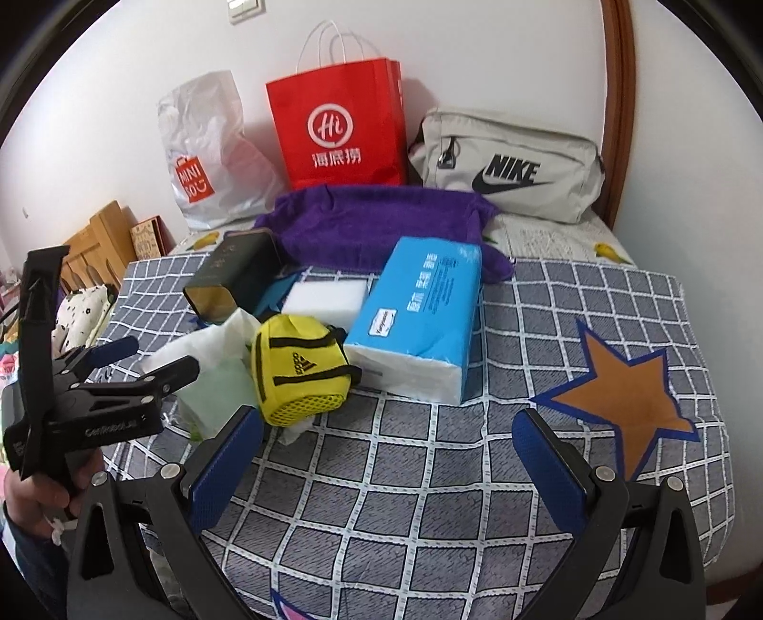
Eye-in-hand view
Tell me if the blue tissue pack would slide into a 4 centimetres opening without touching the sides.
Nope.
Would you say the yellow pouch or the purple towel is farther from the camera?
The purple towel.
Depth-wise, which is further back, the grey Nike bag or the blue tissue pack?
The grey Nike bag.
